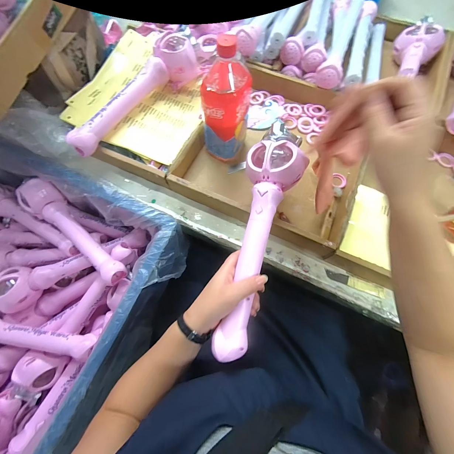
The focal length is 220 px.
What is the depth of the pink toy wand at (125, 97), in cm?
47.9
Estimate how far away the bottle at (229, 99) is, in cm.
42.6
